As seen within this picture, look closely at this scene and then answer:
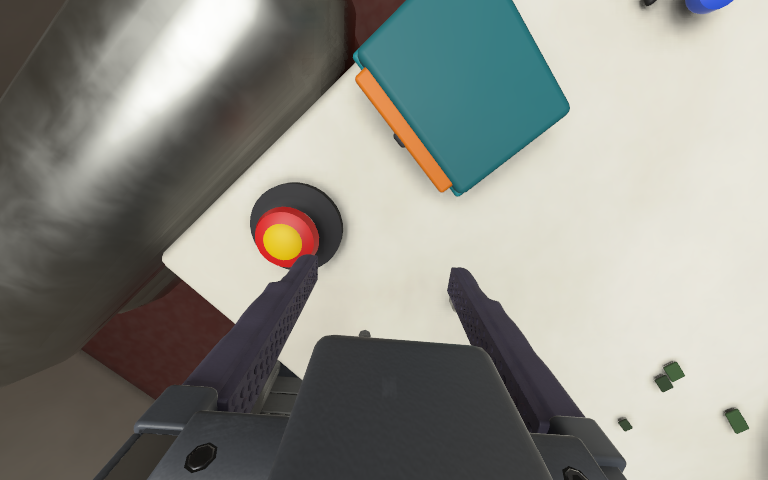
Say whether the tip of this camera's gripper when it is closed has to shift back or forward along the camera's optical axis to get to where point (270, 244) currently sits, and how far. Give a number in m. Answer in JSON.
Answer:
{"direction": "forward", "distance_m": 0.137}

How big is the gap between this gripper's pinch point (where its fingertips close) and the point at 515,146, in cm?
19.6

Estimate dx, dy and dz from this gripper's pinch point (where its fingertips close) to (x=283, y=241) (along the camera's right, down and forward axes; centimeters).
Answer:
(-11.3, -1.9, 13.6)

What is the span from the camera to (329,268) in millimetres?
389

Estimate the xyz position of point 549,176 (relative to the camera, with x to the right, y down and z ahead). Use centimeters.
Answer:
(21.2, -8.1, 34.7)

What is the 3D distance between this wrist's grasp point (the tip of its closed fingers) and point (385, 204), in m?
0.20

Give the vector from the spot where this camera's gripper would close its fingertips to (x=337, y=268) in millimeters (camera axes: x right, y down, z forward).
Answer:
(-67, 20, 221)

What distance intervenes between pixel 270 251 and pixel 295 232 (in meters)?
0.04

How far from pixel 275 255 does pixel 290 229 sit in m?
0.04

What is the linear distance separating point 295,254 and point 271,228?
39mm

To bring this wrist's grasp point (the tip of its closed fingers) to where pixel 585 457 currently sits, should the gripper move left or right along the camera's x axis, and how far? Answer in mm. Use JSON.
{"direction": "right", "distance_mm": 40}

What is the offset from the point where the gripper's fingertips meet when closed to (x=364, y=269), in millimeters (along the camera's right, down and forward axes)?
(-28, 22, 222)

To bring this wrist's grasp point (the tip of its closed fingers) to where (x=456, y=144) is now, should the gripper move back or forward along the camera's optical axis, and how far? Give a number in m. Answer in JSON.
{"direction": "forward", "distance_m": 0.096}

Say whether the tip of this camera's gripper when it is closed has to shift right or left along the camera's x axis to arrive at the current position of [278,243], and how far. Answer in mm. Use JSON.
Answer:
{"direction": "left", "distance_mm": 119}

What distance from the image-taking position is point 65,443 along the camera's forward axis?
1.10 meters

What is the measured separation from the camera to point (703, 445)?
19.97 inches

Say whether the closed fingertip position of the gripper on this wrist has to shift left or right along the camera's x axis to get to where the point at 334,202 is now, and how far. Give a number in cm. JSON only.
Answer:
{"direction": "left", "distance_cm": 6.5}

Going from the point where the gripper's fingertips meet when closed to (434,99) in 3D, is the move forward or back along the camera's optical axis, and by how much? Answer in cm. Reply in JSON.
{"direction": "forward", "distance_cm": 8.3}

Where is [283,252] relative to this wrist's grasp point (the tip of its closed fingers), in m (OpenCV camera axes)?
(-0.114, -0.006, 0.140)

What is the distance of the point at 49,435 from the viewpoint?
42.76 inches
